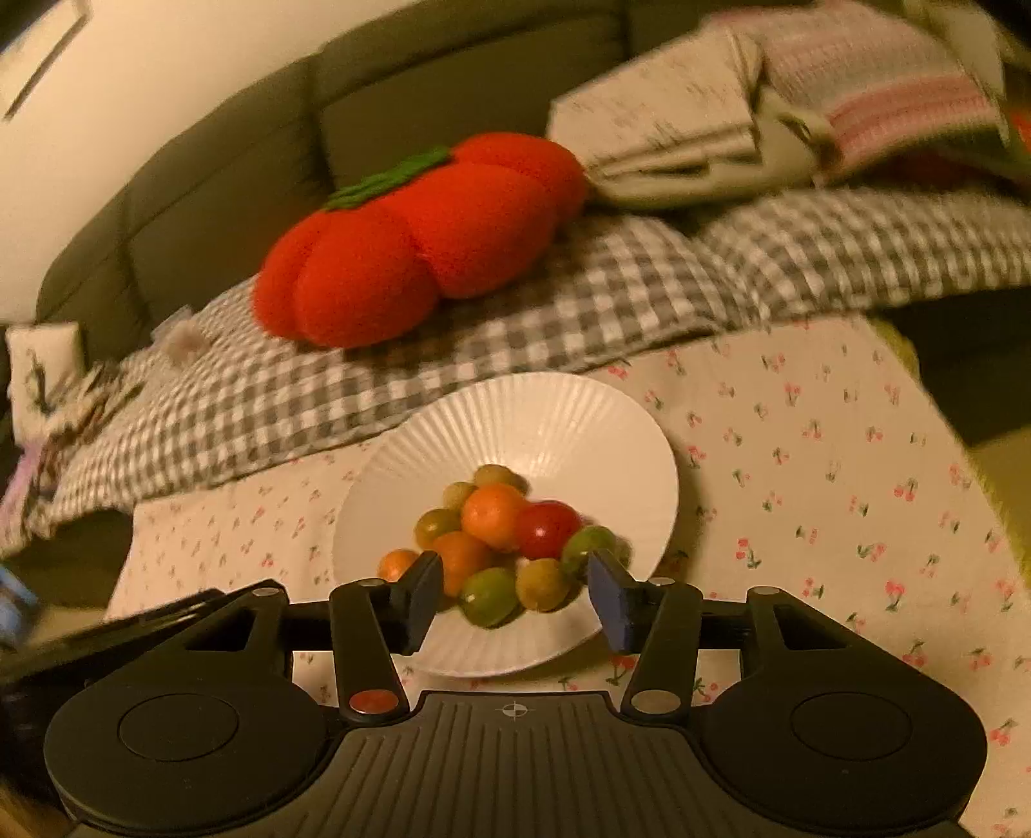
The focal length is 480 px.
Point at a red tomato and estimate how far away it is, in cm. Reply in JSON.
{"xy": [546, 525], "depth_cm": 24.3}
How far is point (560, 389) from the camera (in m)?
0.320
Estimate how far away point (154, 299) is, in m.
0.858
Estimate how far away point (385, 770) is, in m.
0.044
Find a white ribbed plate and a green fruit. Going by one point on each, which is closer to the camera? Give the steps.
White ribbed plate: at (585, 446), depth: about 30.0 cm
Green fruit: at (488, 597), depth: about 22.7 cm
Depths: 22.7 < 30.0
Closer to the camera: green fruit
